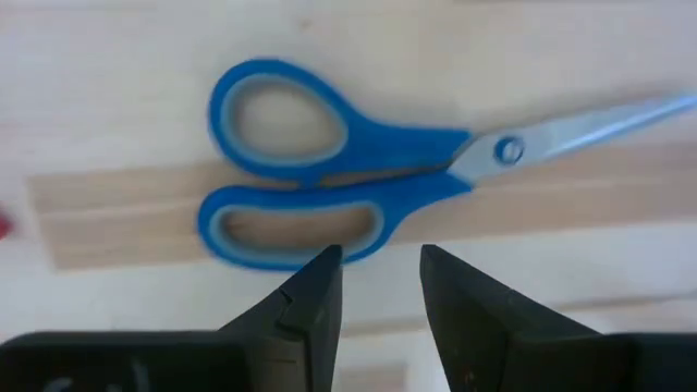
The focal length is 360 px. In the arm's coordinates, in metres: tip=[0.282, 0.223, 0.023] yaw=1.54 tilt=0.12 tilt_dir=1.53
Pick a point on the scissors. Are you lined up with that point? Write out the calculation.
Scissors: pixel (381, 146)
Spot straight below the gripper: (366, 217)
Error right in the picture ≈ 0.004 m
Error up in the picture ≈ 0.028 m
Picture right, in the arm's axes = (cos(yaw), sin(yaw)) = (cos(1.54), sin(1.54)) = (0.031, 1.000)
Picture up, in the arm's axes = (-sin(yaw), cos(yaw)) = (-1.000, 0.031)
Move = error right · picture right + error up · picture up = 0.004 · (0.031, 1.000) + 0.028 · (-1.000, 0.031) = (-0.028, 0.005) m
Target = tip + move = (0.282, 0.223) + (-0.028, 0.005) = (0.254, 0.228) m
Length of the move = √((-0.028)² + 0.005²) = 0.028 m
Lined up (within 0.02 m)? 0.028 ≥ 0.02, so no
